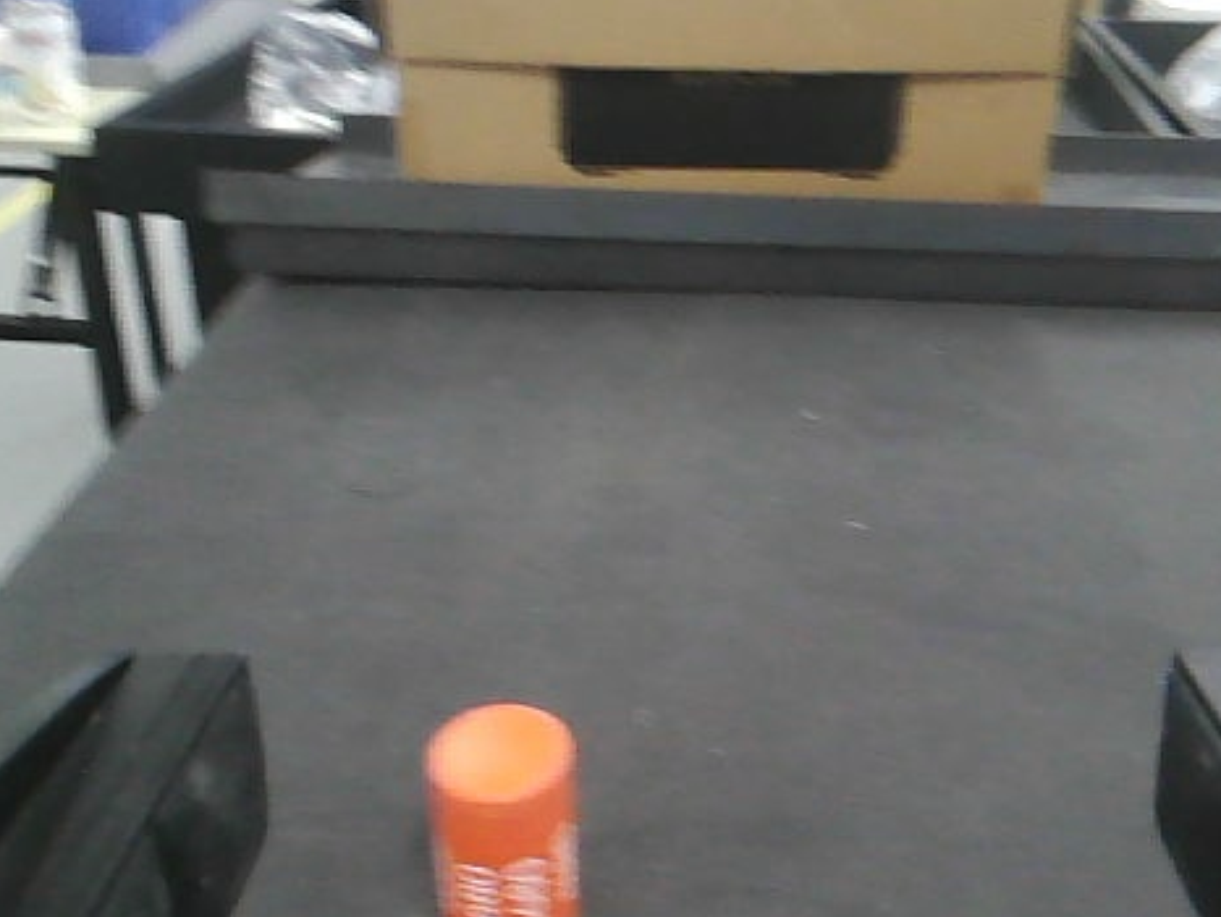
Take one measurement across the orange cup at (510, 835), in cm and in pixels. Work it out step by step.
Real size ~ 4.7 cm
Opposite edges: (434, 837), (576, 834)
Size in pixels = sqrt((576 - 434)**2 + (837 - 834)**2) = 142 px
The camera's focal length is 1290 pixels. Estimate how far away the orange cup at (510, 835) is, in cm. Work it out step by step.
Depth = focal length * real size / size in pixels = 1290 * 4.7 / 142 = 42.7 cm
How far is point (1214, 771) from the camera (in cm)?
9.5
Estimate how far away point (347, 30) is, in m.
1.357
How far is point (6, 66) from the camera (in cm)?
130.9
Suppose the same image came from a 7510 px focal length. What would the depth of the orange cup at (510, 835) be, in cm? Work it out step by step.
Depth = focal length * real size / size in pixels = 7510 * 4.7 / 142 = 248.6 cm
